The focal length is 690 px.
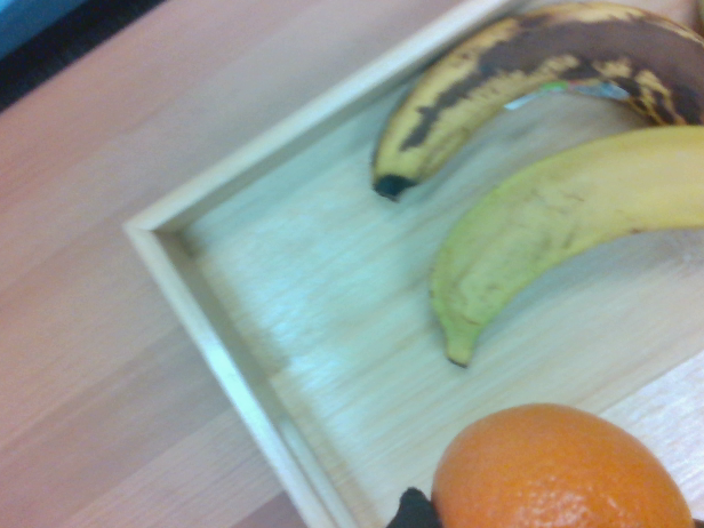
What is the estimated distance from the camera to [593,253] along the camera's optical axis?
0.966 feet

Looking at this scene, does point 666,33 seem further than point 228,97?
No

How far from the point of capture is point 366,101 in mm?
289

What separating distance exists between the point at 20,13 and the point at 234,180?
12.0 cm

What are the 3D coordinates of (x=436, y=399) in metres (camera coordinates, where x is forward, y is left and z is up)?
(0.298, -0.036, -0.058)

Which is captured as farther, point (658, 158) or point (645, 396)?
point (645, 396)

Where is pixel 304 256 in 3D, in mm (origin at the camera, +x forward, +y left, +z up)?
(300, 21, 3)

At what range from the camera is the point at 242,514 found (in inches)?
11.87

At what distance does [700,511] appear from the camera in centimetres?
28.9

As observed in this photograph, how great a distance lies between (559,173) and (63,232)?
21.0cm

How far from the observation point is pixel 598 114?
296 mm

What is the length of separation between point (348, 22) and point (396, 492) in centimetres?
20.4

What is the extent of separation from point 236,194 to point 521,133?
4.97 inches

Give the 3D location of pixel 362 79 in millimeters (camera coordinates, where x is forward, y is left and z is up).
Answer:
(274, -4, 73)

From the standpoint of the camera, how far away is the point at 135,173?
0.31 meters

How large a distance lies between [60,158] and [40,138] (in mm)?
12

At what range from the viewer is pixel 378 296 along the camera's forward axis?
300 mm

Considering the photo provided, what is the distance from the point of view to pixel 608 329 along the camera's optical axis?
294mm

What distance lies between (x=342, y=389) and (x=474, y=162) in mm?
113

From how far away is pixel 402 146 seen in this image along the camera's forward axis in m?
0.27

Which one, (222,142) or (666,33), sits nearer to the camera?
(666,33)
